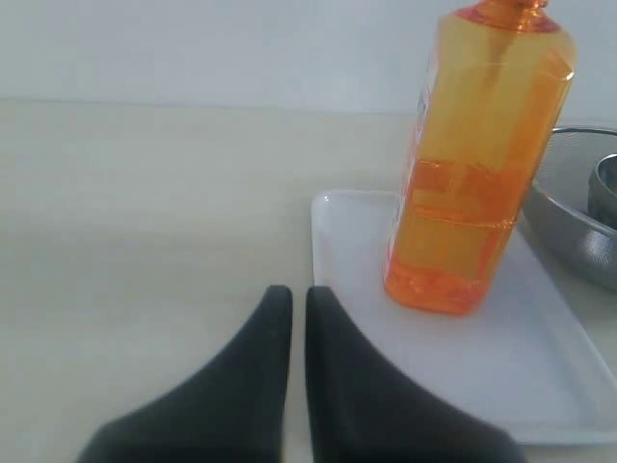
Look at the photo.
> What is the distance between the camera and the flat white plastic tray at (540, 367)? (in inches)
12.4 in
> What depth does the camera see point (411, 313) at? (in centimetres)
34.6 cm
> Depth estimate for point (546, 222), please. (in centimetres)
37.4 cm
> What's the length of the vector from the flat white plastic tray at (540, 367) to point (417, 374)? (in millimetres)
83 mm
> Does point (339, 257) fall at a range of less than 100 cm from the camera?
yes
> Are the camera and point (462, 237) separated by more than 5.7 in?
yes
